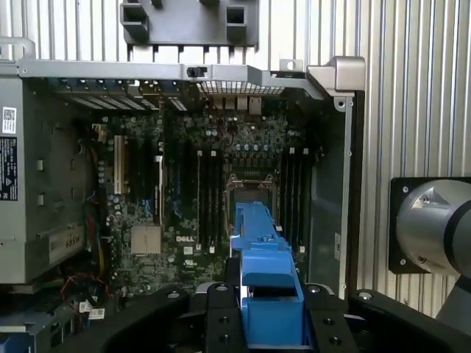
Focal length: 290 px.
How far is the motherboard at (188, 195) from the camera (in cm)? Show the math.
Actual span ≈ 30.3 cm
Endpoints: (106, 203), (308, 185)
Span in the image = √((308 − 106)² + (203 − 185)²) = 203 px
Distance from the camera = focal length × actual span ÷ span in the image = 290 × 30.3 ÷ 203 = 43.3 cm
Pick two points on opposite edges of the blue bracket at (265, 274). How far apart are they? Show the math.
Actual span ≈ 2.2 cm
Endpoints: (241, 278), (295, 270)
Span in the image = √((295 − 241)² + (278 − 270)²) = 55 px
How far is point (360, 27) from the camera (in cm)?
46.4
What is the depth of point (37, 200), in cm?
31.1
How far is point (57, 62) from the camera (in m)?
0.285
